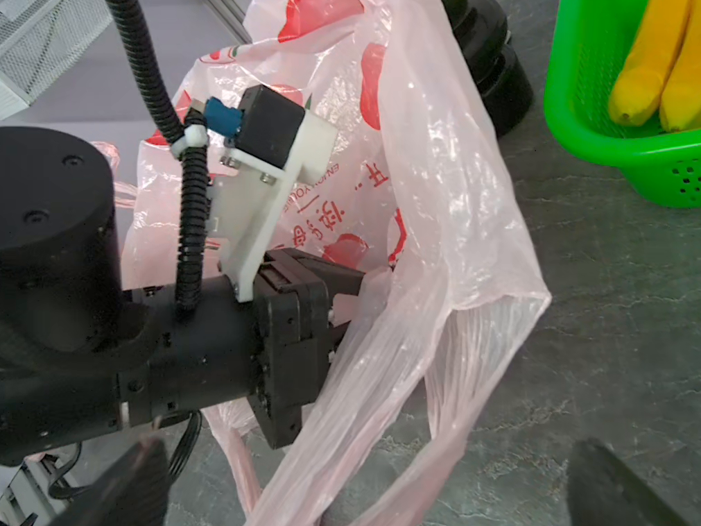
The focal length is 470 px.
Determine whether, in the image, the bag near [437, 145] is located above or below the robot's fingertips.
above

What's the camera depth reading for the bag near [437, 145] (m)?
0.164 meters

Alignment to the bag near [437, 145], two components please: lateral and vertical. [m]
right: 0.024 meters, up: 0.032 meters

